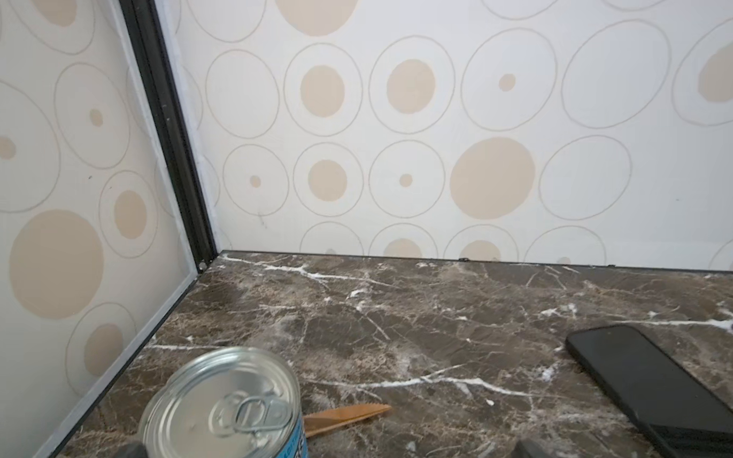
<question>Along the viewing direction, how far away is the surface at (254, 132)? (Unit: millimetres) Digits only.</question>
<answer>505</answer>
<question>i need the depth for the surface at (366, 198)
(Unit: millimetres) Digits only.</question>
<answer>532</answer>
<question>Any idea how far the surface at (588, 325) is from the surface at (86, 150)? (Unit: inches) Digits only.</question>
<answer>22.5</answer>
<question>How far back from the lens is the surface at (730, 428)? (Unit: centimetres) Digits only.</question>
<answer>29.5</answer>
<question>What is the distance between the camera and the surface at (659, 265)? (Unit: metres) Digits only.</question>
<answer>0.535</answer>
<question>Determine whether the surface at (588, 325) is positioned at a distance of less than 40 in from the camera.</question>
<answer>yes</answer>
